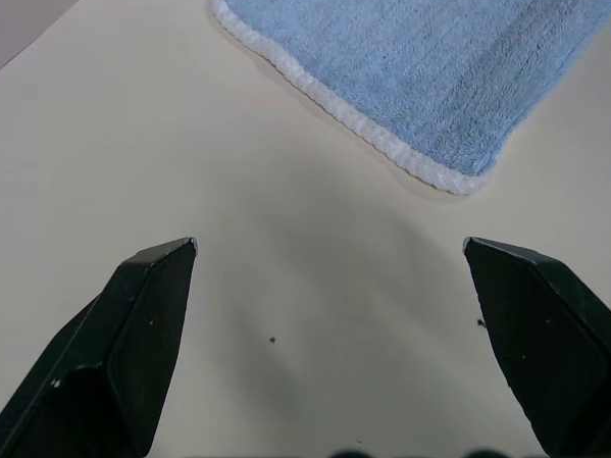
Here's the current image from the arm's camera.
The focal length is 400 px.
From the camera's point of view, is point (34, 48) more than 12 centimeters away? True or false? true
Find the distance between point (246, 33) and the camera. ~22.7 centimeters
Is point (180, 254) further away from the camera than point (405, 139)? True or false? false
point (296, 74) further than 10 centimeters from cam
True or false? true
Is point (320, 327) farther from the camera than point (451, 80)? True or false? false
